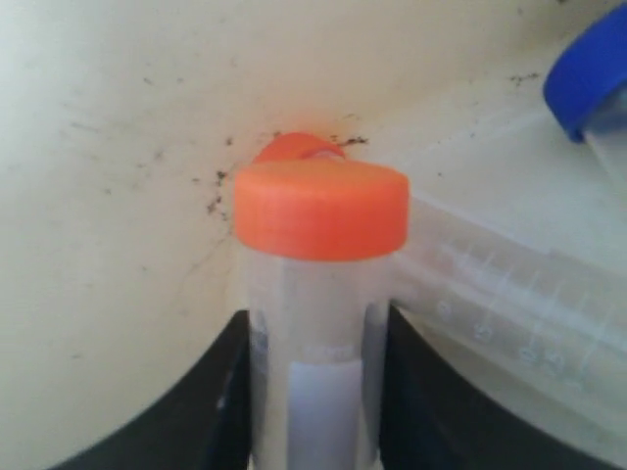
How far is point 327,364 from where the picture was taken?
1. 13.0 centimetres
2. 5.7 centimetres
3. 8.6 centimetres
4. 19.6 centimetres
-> 3
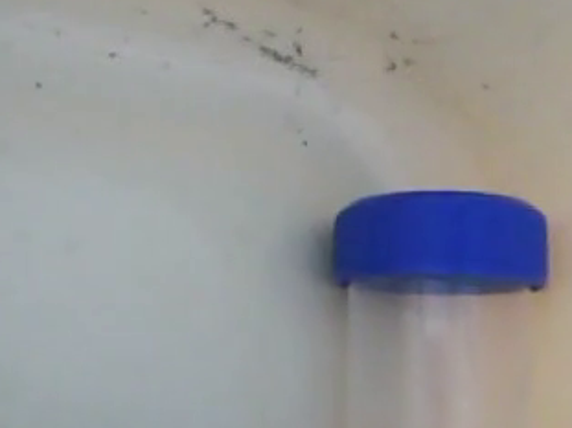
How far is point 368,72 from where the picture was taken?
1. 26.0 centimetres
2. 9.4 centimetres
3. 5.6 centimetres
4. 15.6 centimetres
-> 4
